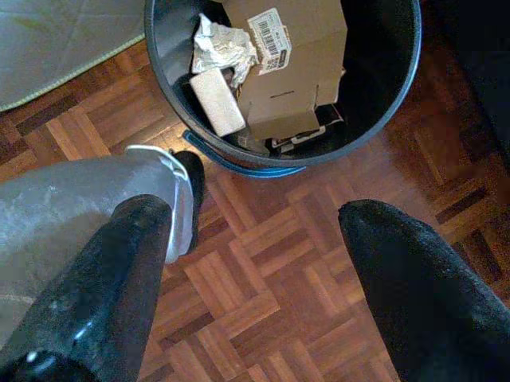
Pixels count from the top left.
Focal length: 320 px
nearer the camera? the small pale block or the round black bin
The round black bin
What's the small pale block's width? Give it in centimetres.
4.1cm
Determine the length of the small pale block. Give it in centimetres.
8.0cm
Quick one: depth of the cardboard box? Give it in centimetres.
44.0cm
